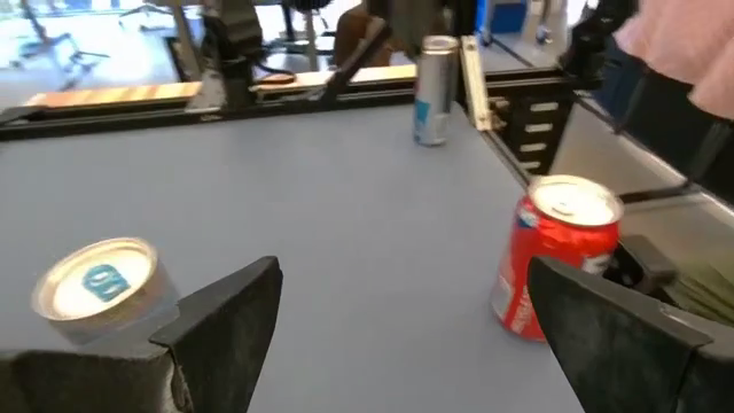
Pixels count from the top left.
State the distance between the gripper fingertips and the silver-blue can at <98, 288>. Use cm.
16.4 cm
Still short of the red can at <557, 239> after the jaws advance 9.1 cm straight ahead? (yes/no)
yes
I need to center on the red can at <557, 239>. Shift left or right?
right
